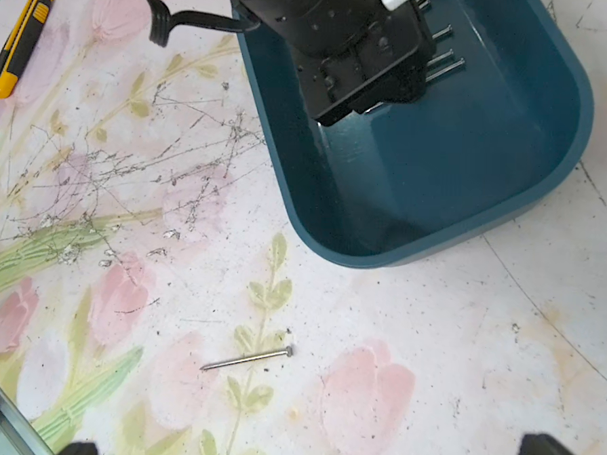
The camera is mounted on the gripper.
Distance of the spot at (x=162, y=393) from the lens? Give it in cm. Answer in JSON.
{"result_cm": 34.8}

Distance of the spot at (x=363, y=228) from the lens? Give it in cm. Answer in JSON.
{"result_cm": 30.9}

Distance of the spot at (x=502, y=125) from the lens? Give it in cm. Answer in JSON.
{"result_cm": 28.6}

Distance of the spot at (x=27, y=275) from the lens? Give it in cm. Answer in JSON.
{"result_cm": 44.2}

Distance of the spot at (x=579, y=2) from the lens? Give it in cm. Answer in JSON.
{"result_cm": 28.7}

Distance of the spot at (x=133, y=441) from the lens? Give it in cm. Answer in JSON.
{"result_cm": 34.8}

